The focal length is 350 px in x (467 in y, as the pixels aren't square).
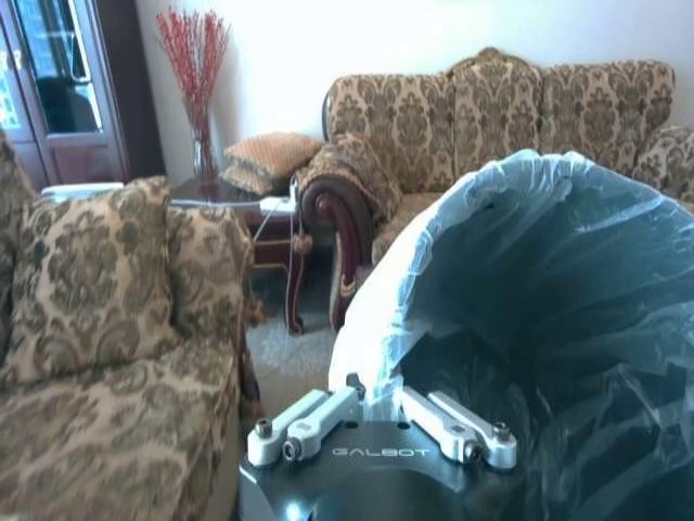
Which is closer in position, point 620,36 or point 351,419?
point 351,419

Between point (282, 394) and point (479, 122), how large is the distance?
1.582 metres

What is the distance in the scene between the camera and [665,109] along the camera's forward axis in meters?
2.043

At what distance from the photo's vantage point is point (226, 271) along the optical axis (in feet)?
3.505

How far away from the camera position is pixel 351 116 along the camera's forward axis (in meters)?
2.035

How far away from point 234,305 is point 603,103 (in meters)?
2.199

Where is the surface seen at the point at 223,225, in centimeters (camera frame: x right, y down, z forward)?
(-40.4, -9.1, 110.7)

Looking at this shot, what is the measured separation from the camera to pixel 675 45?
2.254m

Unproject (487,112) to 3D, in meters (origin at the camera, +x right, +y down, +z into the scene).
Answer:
(0.794, -0.665, 2.061)

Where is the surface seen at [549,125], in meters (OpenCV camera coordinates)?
(1.165, -0.612, 2.071)

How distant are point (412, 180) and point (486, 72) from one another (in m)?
0.645

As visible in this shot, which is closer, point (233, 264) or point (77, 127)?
point (233, 264)

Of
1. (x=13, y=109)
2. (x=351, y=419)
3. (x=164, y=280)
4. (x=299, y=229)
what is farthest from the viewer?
(x=13, y=109)

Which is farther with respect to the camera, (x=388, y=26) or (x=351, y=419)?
(x=388, y=26)

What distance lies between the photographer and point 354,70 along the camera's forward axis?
225.8 cm

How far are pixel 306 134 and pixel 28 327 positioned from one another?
1721 mm

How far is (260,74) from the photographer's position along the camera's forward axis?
2.251 m

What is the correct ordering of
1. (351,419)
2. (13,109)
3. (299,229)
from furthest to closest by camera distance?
(13,109), (299,229), (351,419)

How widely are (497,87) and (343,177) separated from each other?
1127mm

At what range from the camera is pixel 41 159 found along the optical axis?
197.2 centimetres

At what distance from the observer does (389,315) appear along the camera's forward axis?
0.538ft

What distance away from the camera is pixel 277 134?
2093 mm

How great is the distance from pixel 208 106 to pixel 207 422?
1787mm
